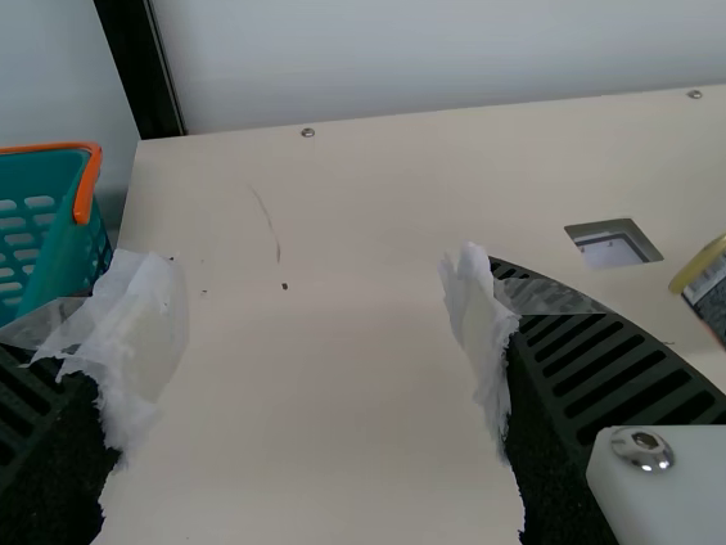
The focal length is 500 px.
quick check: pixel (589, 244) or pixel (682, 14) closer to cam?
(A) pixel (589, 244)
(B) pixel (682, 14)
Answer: (A)
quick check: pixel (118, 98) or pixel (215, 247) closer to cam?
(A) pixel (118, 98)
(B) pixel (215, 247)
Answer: (B)
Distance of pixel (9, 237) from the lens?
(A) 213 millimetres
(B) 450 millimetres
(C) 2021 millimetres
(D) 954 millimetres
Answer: (B)
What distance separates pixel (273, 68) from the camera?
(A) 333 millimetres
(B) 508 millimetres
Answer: (B)
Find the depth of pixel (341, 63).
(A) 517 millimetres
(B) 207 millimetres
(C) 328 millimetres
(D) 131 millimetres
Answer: (A)
